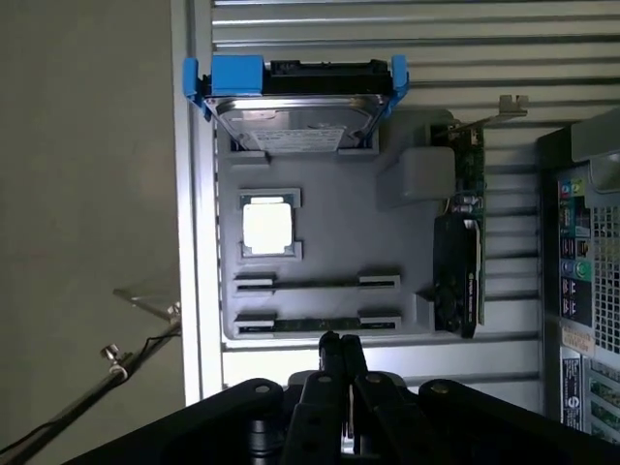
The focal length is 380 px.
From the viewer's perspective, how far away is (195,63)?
0.19m

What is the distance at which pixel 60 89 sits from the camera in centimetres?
121.6

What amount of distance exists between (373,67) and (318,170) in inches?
5.99

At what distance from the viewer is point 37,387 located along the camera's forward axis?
1.23 metres

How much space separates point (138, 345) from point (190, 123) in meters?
1.07

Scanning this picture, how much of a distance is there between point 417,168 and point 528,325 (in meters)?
0.24

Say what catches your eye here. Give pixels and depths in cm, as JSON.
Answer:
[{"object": "grey holder", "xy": [328, 218], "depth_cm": 34.6}, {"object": "square silver processor", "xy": [267, 228], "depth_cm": 33.3}, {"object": "expansion card", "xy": [465, 242], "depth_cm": 27.7}, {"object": "ram", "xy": [315, 324], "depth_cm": 34.1}, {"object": "hard drive", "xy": [291, 121], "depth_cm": 23.0}]

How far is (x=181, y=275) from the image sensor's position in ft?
1.16

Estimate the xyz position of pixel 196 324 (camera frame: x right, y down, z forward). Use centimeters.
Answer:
(-10.5, 8.1, 35.4)

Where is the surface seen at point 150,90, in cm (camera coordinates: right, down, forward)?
(-50.8, -46.8, 121.1)

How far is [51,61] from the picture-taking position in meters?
1.22

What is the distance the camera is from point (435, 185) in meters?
0.21

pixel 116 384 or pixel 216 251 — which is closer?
pixel 216 251

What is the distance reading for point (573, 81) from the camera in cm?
34.8

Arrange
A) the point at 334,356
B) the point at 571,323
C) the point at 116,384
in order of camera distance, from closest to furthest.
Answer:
the point at 334,356, the point at 571,323, the point at 116,384

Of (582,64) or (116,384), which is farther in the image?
(116,384)

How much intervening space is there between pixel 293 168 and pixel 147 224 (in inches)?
39.45

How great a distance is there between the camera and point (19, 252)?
1.22 m
